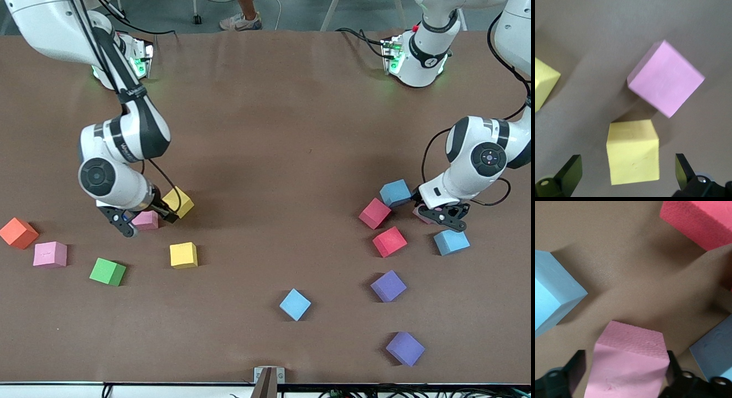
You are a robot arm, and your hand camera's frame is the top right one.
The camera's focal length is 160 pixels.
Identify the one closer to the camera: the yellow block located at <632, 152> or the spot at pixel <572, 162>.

The spot at pixel <572, 162>

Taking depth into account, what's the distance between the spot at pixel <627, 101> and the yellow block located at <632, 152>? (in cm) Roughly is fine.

About 7 centimetres

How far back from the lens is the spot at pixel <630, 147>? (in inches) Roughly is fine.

About 7 inches

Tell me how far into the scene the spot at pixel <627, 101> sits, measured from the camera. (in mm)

About 233 millimetres

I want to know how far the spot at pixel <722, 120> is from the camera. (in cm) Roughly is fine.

About 25 centimetres

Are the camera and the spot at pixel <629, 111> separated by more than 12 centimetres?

Yes

